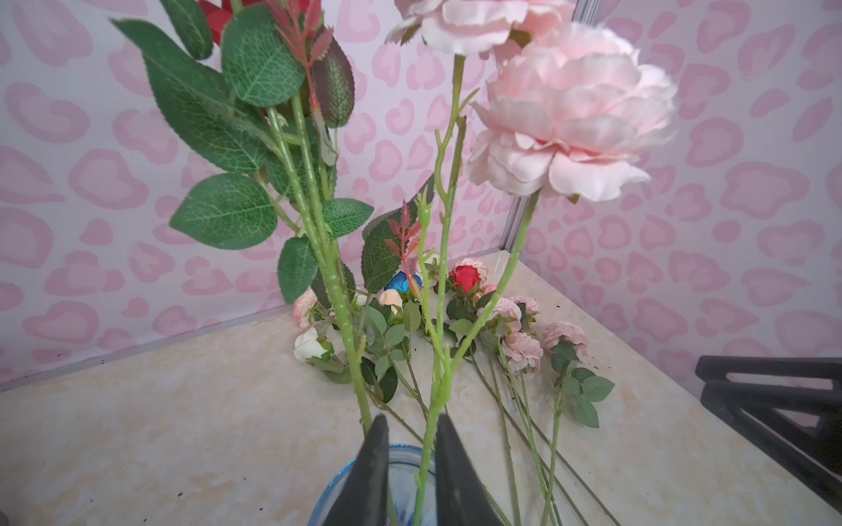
what's the side-to-side gap from the fingers to the stem seen at <510, 464>
Right 0.14 m.
How far must I translate sideways so my jaws align with the flower seen at <580, 108>?
Right 0.06 m.
I need the distance from the fingertips to the vase seen at <404, 455>.
Around 0.11 m.
How far forward is the flower seen at <580, 108>, measured from the fingertips along where the gripper points?
Around 0.05 m.
How far to go forward till I'm level with the stem seen at <510, 464>?
Around 0.18 m.
